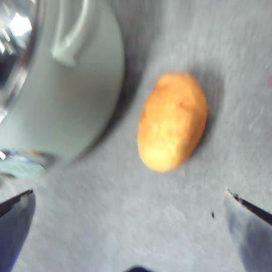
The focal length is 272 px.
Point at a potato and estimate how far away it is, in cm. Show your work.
Location: (172, 120)
Edge pixels: (156, 171), (188, 73)
Apparent size = √((188 - 156)² + (171 - 73)²) = 103 px
True size ≈ 9.4 cm
Distance = focal length · true size / apparent size = 272 · 9.4 / 103 = 24.8 cm
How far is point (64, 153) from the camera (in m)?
0.292
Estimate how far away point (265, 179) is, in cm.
23.9
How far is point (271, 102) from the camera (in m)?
0.245
